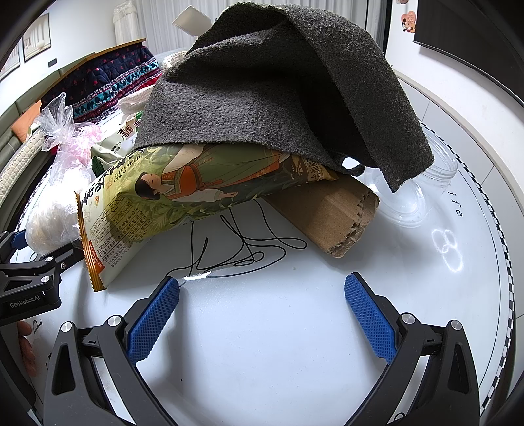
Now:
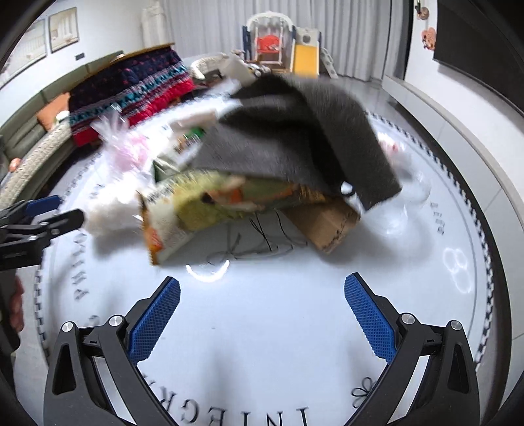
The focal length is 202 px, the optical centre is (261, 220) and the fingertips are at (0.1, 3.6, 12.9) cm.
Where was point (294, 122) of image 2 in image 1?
[276, 66]
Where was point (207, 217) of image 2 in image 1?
[151, 217]
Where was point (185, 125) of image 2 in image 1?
[136, 103]
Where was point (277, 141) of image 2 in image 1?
[252, 92]
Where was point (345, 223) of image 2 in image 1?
[362, 210]
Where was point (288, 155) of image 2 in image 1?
[270, 110]
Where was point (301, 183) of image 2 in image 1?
[293, 151]
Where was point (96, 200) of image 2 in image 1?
[36, 209]
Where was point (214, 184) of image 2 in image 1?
[154, 166]
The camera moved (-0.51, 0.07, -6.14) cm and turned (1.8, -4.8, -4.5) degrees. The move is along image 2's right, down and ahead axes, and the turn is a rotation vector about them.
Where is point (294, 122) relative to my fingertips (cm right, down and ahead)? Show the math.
In image 1: (276, 66)
Lens distortion: too large to triangulate
Depth ~ 14.9 cm
Right of the camera ~ 2.7 cm
Down from the camera ~ -8.0 cm
From the fingertips = (right, down, depth) - fingertips = (2.7, -8.0, 14.9) - (0.1, 3.6, 12.9) = (2.6, -11.6, 2.0) cm
If I closed now, would that point be between the fingertips? no
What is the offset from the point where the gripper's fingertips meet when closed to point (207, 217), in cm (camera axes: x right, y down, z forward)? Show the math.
In image 1: (151, 217)
Lens distortion: too large to triangulate
Depth ~ 16.3 cm
Right of the camera ~ -4.5 cm
Down from the camera ~ -0.3 cm
From the fingertips = (right, down, depth) - fingertips = (-4.5, -0.3, 16.3) - (0.1, 3.6, 12.9) = (-4.6, -3.9, 3.4) cm
If I closed now, would that point be between the fingertips? no
